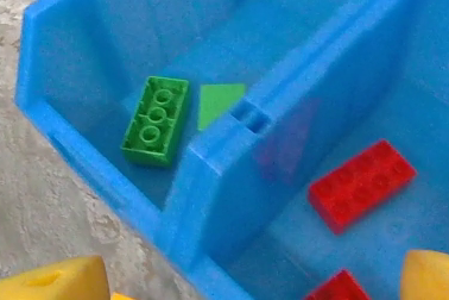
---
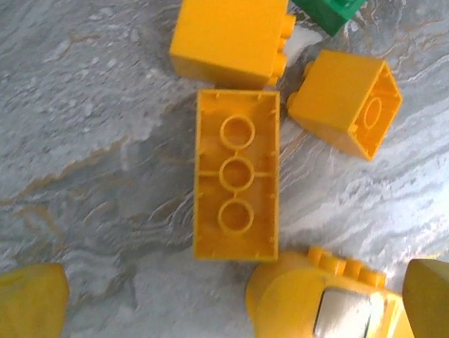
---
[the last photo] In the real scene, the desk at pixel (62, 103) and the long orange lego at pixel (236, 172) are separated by 83 millimeters, point to point.
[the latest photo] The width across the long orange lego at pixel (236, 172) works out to 31 millimeters.
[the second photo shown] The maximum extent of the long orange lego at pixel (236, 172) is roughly 63 millimeters.
